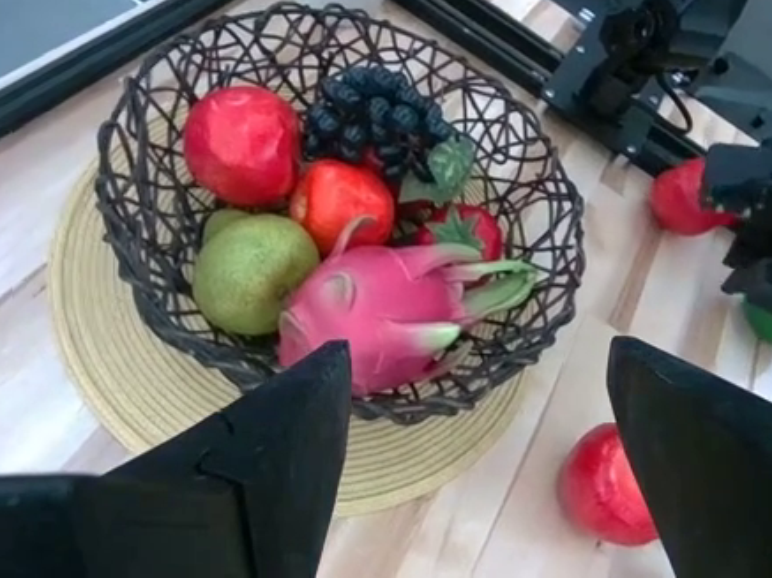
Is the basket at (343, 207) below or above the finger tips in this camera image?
The basket at (343, 207) appears above the finger tips in the camera image.
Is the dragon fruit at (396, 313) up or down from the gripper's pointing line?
For pointing at the dragon fruit at (396, 313), the required vertical shift in the tool frame is down.
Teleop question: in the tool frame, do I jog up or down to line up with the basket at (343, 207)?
To aim directly at the basket at (343, 207), the end effector must shift, in its own frame, down.
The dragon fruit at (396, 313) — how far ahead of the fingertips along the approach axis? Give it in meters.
0.194 meters.
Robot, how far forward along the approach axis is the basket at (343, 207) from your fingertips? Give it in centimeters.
Something like 28.0 centimeters.
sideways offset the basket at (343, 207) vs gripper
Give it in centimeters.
6.8 centimeters left to line up with the basket at (343, 207).
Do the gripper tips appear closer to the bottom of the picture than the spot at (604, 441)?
No.
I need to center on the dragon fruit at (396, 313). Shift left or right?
The dragon fruit at (396, 313)? left.
